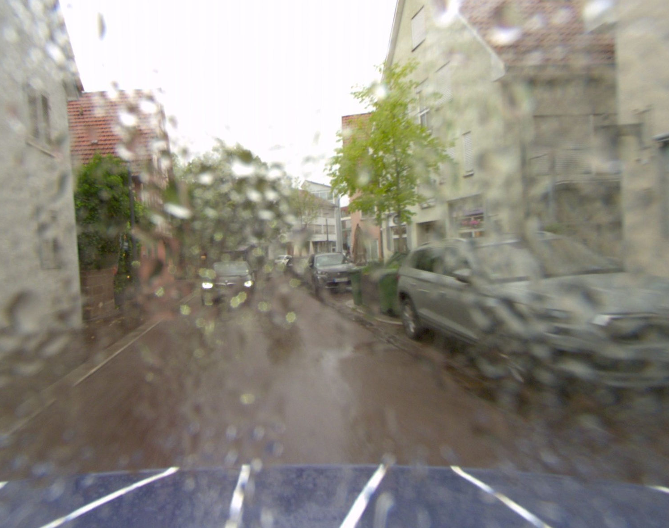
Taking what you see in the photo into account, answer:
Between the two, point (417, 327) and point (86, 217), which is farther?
point (86, 217)

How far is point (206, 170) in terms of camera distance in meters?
39.7

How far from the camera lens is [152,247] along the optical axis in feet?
60.1

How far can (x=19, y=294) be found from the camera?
629cm

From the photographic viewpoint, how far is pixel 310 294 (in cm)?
1684

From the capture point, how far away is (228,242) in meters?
35.3

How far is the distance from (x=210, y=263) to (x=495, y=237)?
118 feet

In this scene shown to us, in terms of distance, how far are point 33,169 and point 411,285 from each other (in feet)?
24.5

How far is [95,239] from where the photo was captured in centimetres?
951

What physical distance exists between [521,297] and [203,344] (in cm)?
527

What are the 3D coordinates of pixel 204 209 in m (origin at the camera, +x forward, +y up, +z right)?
(33.00, 4.65, -11.23)

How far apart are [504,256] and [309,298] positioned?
10.2 metres

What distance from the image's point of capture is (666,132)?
8423 mm

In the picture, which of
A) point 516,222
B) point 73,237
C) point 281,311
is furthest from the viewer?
point 516,222

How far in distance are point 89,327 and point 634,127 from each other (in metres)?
12.3

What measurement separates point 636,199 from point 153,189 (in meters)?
17.5

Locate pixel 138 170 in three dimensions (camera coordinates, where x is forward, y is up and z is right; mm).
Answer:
(16023, 4018, -8412)

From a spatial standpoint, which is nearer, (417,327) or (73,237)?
(417,327)

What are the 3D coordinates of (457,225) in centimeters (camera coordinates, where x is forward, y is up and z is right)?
(1581, 137, 409)

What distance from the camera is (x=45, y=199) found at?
7.41m

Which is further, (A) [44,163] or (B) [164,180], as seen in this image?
(B) [164,180]

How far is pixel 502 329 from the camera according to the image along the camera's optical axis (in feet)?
15.2

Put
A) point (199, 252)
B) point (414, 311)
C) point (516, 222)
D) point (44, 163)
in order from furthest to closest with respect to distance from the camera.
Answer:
point (199, 252)
point (516, 222)
point (44, 163)
point (414, 311)
